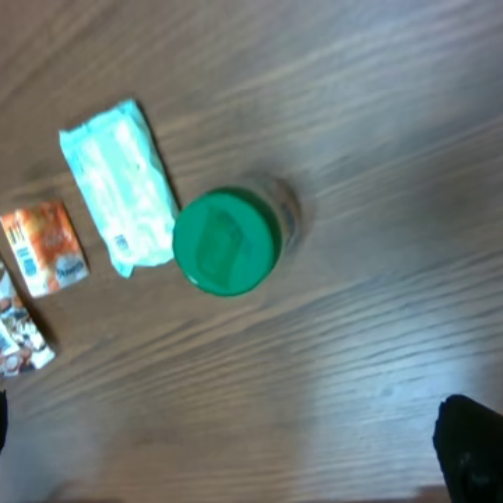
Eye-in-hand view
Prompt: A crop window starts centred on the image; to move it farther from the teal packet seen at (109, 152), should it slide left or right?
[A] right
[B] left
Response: A

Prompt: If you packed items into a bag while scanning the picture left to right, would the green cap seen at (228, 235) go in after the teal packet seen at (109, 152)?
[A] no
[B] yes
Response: B

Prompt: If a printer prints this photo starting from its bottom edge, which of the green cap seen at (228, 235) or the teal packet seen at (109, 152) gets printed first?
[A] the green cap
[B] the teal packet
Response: A

